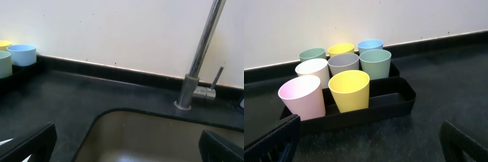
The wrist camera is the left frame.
How far is the fingertip position from the tap near (200, 58)? Report lengths in cm. Roughly is fine. -> 34 cm
